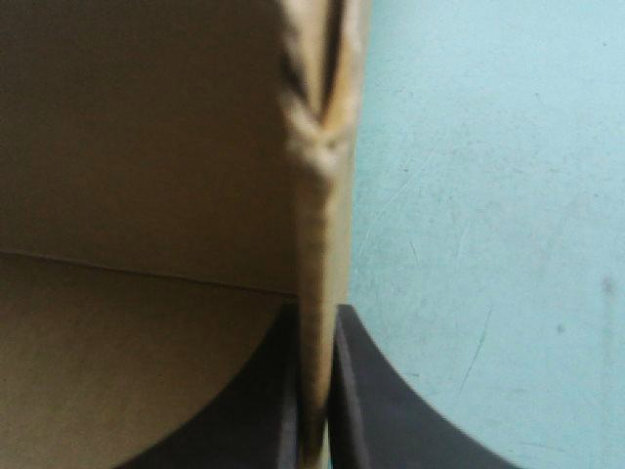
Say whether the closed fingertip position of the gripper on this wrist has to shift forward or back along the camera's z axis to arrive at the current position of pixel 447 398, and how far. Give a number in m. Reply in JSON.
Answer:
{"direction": "forward", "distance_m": 0.088}

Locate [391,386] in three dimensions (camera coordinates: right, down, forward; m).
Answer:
(0.014, 0.030, 0.083)

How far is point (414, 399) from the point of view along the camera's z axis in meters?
0.08

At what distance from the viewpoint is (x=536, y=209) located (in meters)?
0.27

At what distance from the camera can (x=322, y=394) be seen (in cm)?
9.4

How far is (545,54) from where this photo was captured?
0.36 metres

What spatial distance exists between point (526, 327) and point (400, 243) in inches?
2.83

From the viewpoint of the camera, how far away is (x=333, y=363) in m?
0.10

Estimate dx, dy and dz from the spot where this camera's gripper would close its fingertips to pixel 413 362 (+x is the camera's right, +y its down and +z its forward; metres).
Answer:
(0.045, 0.036, 0.098)

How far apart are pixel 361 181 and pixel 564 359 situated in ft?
0.45

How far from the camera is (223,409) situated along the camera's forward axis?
74mm

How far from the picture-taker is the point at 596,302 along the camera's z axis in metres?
0.24

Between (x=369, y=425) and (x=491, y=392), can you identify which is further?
(x=491, y=392)

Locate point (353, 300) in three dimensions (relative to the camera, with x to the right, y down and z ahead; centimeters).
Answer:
(2.1, 4.4, 23.8)

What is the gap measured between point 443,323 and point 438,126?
13.7 cm

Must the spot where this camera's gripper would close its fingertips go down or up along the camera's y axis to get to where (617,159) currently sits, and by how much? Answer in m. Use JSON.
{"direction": "up", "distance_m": 0.064}

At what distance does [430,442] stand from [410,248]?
195 millimetres

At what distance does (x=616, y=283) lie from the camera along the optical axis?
0.24 m

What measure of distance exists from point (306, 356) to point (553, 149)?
264 millimetres

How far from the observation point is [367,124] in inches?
12.37

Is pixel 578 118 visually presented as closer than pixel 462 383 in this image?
No

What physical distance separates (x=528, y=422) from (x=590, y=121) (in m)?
0.20

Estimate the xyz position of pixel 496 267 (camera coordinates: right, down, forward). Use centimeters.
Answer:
(9.6, 2.9, 25.1)

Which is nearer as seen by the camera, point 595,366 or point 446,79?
point 595,366

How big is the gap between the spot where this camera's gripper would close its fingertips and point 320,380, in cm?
2.8

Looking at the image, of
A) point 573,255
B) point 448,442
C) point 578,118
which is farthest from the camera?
point 578,118

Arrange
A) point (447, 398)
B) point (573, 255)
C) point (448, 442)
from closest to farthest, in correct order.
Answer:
point (448, 442), point (447, 398), point (573, 255)
